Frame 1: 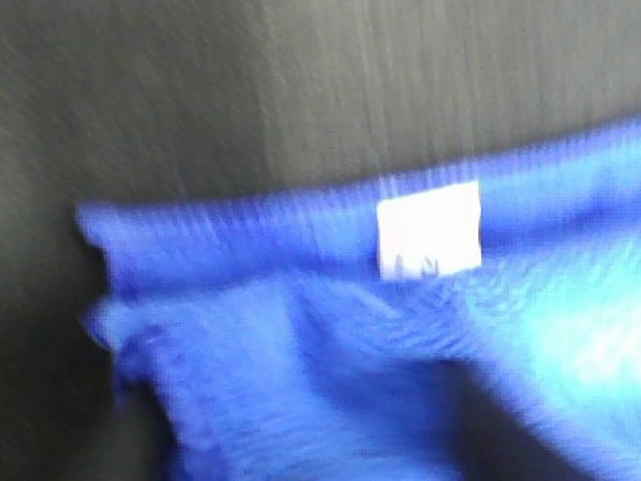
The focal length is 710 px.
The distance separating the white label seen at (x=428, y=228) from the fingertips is 5.1 centimetres.
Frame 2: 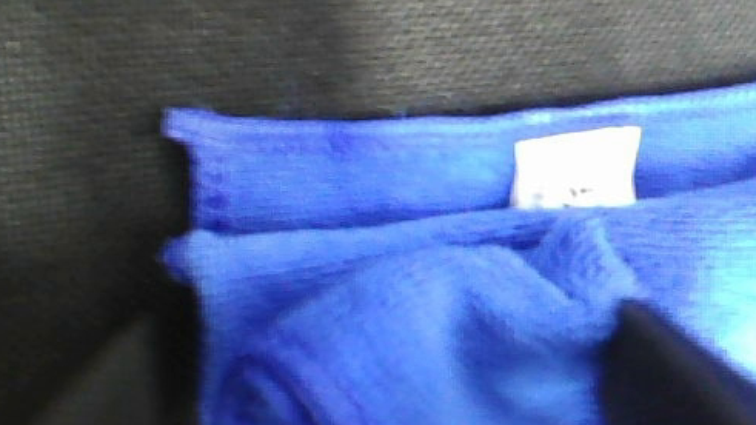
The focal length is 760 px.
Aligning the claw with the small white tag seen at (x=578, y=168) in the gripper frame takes 3.6 centimetres right and 2.4 centimetres up.
